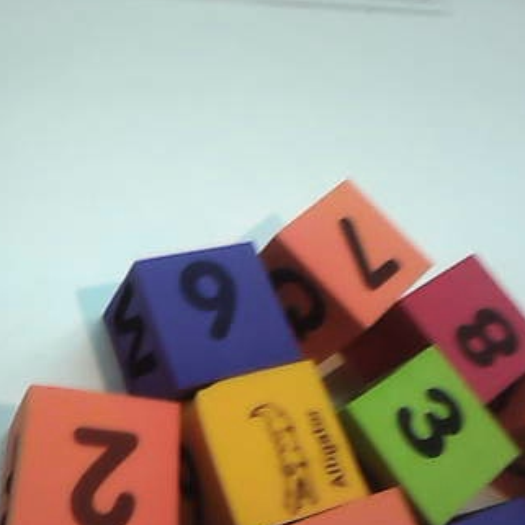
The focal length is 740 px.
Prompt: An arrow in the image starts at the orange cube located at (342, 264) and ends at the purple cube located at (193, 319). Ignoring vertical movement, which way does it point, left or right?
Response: Left.

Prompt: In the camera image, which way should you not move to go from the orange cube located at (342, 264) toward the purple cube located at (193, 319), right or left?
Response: Right.

